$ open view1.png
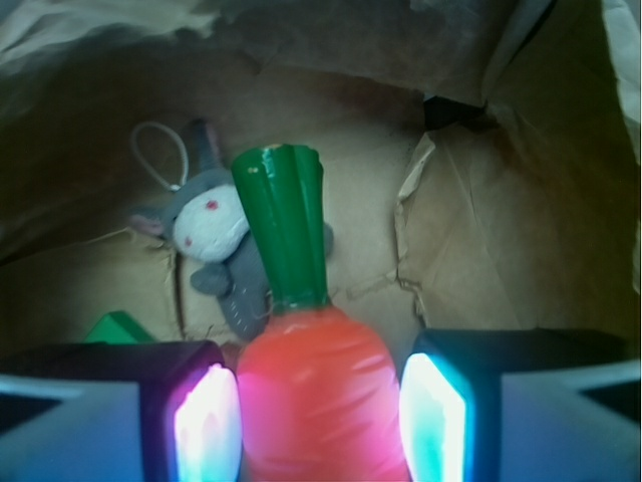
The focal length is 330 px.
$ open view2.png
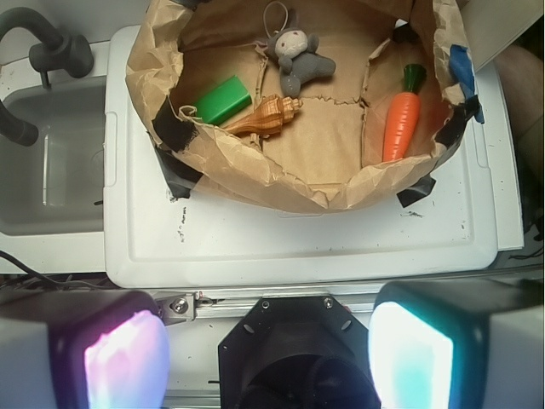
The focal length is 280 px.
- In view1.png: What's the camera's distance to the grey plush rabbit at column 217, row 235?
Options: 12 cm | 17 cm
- 12 cm
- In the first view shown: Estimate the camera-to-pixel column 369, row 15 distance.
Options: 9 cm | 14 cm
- 9 cm
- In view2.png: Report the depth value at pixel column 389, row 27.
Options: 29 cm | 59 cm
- 29 cm
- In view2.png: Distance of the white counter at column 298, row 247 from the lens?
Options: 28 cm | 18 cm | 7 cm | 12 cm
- 28 cm
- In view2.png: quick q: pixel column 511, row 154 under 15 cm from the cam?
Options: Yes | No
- No
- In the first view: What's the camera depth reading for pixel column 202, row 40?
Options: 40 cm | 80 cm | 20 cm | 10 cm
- 10 cm
